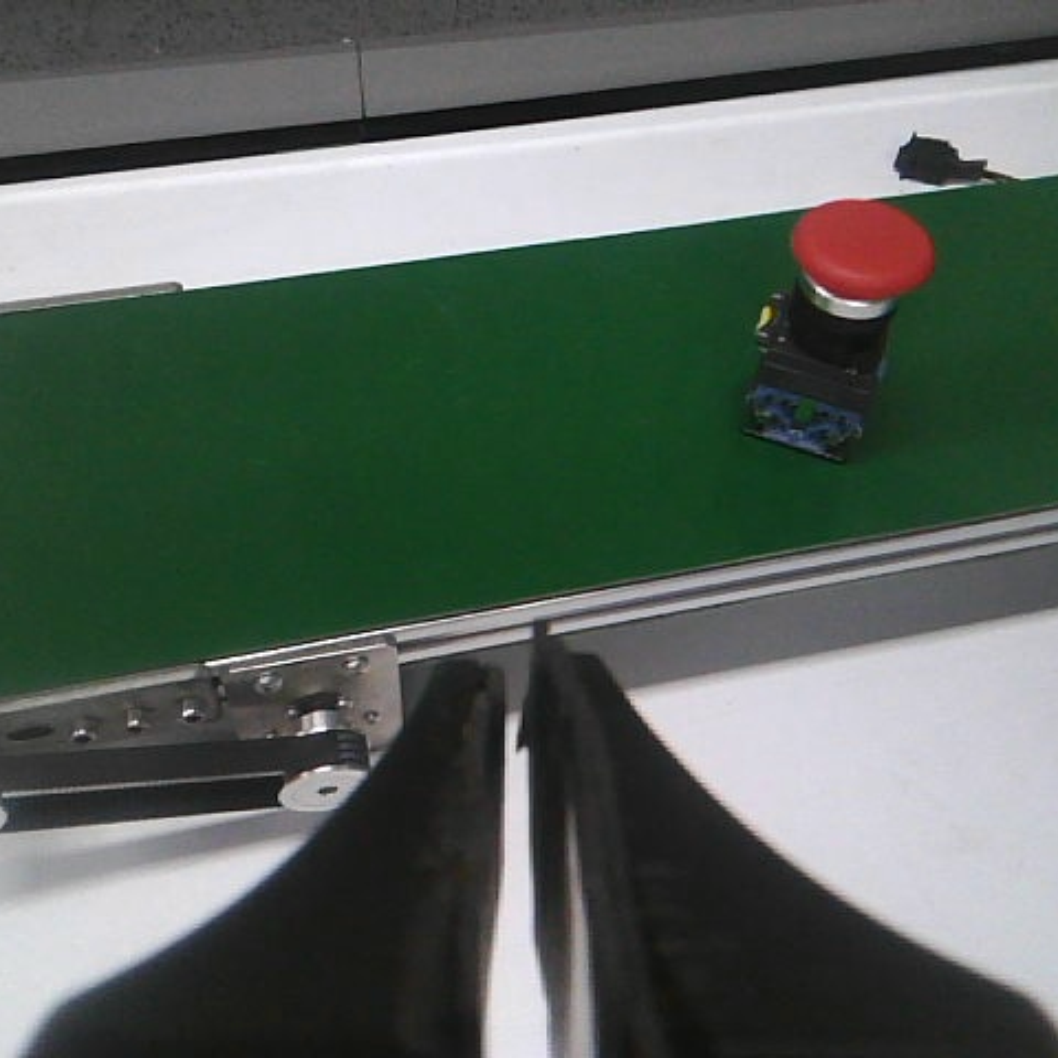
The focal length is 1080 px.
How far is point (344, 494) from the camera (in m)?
0.34
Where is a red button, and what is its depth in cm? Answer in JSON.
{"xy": [867, 252], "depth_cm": 29.9}
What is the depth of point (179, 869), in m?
0.34
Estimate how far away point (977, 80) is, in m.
0.60
